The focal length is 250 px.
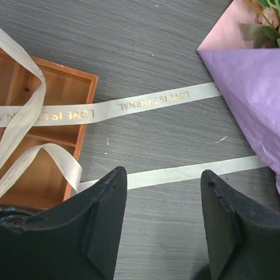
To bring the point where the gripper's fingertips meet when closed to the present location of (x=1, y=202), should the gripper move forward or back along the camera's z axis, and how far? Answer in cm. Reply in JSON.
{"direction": "forward", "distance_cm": 15.0}

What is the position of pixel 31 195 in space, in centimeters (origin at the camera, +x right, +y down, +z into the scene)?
(-14.5, 7.4, 35.3)

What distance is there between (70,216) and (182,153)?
0.333 metres

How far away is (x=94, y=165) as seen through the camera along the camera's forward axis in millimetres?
373

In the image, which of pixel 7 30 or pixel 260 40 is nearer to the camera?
pixel 7 30

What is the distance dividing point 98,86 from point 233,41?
229 millimetres

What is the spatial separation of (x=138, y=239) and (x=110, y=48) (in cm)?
29.0

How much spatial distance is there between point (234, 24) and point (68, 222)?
42.2 centimetres

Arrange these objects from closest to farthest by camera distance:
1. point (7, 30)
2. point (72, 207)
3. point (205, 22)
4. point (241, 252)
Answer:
point (241, 252), point (72, 207), point (7, 30), point (205, 22)

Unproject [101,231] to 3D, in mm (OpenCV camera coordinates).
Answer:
(-14, 33, 93)

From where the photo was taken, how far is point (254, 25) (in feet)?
1.287

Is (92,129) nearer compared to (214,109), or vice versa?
(92,129)

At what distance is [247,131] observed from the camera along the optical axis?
394 millimetres

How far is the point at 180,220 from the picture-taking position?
41.0 cm

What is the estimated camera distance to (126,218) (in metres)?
0.390

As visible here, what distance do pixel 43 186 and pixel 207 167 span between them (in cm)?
24.9

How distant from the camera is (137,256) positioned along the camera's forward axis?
1.309 ft

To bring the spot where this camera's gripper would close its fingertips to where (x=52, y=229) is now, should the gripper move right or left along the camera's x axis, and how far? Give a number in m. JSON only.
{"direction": "left", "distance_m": 0.032}

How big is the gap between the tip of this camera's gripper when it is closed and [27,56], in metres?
0.226

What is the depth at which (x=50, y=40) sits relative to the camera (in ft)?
1.135

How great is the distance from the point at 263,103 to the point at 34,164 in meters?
0.333

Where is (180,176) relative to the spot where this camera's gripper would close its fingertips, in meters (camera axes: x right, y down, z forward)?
(0.053, 0.041, 0.254)

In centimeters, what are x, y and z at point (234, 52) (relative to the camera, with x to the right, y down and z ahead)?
(14.1, -13.1, 36.3)

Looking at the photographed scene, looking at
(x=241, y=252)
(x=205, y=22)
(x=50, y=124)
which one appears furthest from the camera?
(x=205, y=22)

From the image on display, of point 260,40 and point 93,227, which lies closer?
point 93,227

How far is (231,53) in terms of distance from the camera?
1.196 feet

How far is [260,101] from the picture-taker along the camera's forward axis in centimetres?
35.2
